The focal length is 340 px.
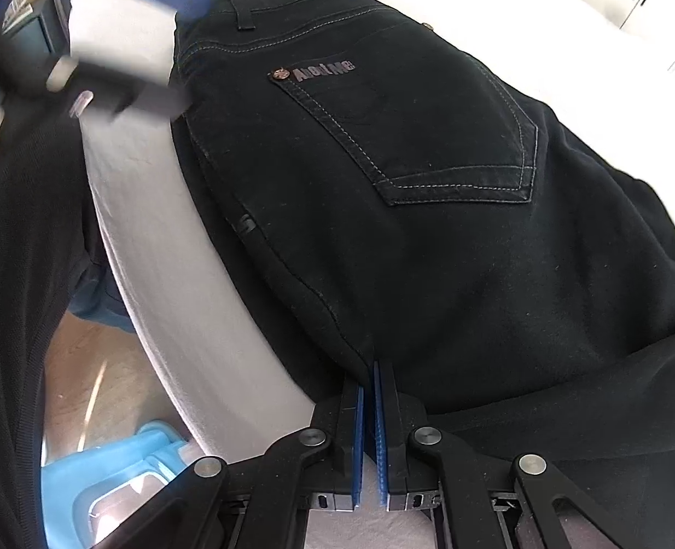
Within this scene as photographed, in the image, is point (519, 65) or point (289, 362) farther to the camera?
point (519, 65)

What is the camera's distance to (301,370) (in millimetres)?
141

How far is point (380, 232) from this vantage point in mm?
153

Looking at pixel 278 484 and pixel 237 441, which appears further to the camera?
pixel 237 441

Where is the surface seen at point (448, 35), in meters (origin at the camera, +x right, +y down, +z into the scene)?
(0.149, -0.349, 0.380)

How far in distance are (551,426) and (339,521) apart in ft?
0.357

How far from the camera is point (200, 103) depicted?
181 millimetres

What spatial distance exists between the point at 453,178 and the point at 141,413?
85.3 centimetres

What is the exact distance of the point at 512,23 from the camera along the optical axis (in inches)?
17.12

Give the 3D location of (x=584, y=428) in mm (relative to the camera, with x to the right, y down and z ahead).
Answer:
(115, 72, 116)

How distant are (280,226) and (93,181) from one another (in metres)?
0.149

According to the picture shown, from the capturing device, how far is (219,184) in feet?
0.549

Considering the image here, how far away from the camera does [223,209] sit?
0.166 m

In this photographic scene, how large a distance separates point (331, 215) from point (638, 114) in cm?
64.8

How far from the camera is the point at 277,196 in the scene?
0.525 feet

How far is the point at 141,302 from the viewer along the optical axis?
0.156 metres

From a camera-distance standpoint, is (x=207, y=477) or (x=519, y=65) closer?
(x=207, y=477)
